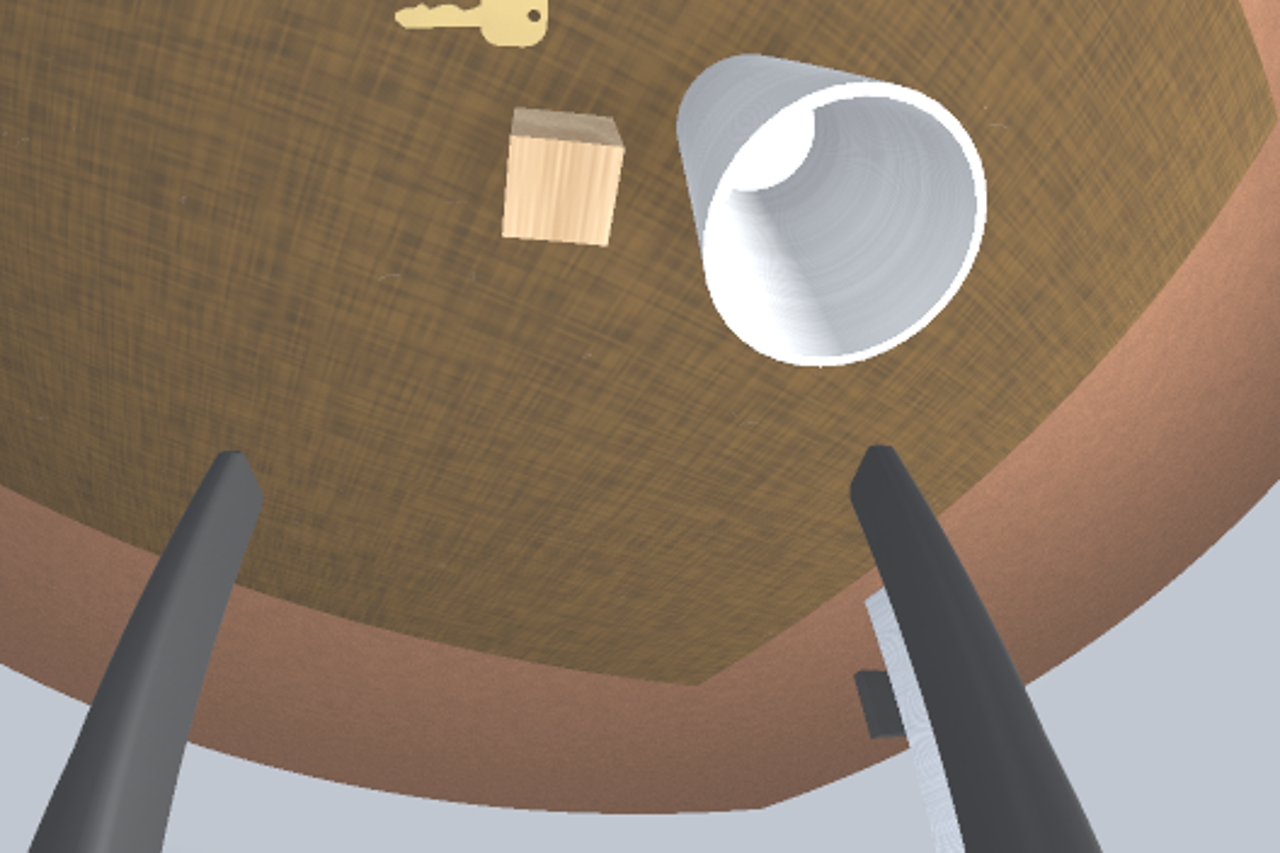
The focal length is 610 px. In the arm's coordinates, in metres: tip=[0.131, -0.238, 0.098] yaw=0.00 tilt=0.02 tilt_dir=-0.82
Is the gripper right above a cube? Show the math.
Cube: at (561, 175)
Spot straight below the gripper: (549, 218)
Error right in the picture ≈ 0.003 m
Error up in the picture ≈ 0.014 m
Picture right, in the arm's axes = (cos(yaw), sin(yaw)) = (cos(0.00), sin(0.00)) = (1.000, 0.000)
Picture up, in the arm's axes = (-sin(yaw), cos(yaw)) = (0.000, 1.000)
Move = error right * picture right + error up * picture up = 0.003 * (1.000, 0.000) + 0.014 * (0.000, 1.000) = (0.003, 0.014) m
New position = tip + move = (0.131, -0.238) + (0.003, 0.014) = (0.134, -0.224) m
Length of the move = sqrt(0.003^2 + 0.014^2) = 0.014 m
Lined up (within 0.02 m)? 0.014 < 0.02, so yes
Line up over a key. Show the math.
Key: at (490, 15)
Spot straight below the gripper: (549, 218)
Error right in the picture ≈ -0.017 m
Error up in the picture ≈ 0.057 m
Picture right, in the arm's axes = (cos(yaw), sin(yaw)) = (cos(0.00), sin(0.00)) = (1.000, 0.000)
Picture up, in the arm's axes = (-sin(yaw), cos(yaw)) = (0.000, 1.000)
Move = error right * picture right + error up * picture up = -0.017 * (1.000, 0.000) + 0.057 * (0.000, 1.000) = (-0.017, 0.057) m
New position = tip + move = (0.131, -0.238) + (-0.017, 0.057) = (0.114, -0.181) m
Length of the move = sqrt((-0.017)^2 + 0.057^2) = 0.059 m
Lined up before the move (within 0.02 m)? 0.059 >= 0.02, so no
